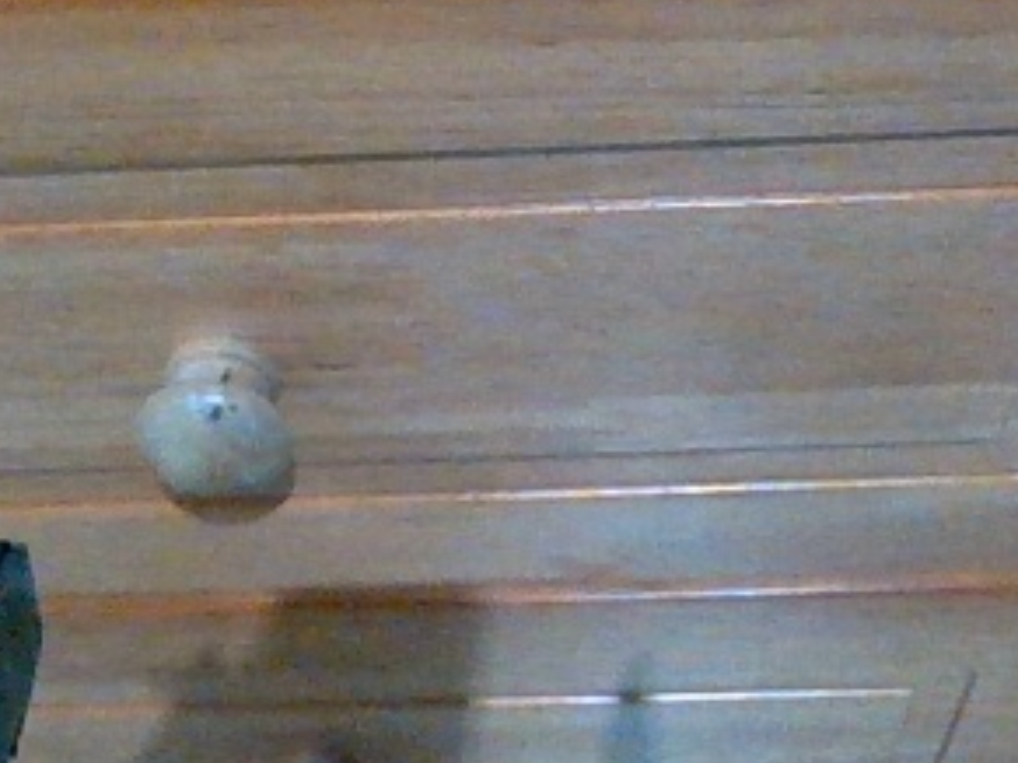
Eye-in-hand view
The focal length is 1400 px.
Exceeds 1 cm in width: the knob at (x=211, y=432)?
yes
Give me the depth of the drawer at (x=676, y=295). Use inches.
It's roughly 8.9 in from the lens.
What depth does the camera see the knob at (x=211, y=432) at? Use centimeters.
I'd estimate 23.9 cm.
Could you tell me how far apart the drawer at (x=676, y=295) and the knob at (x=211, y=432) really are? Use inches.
Around 3.2 in.
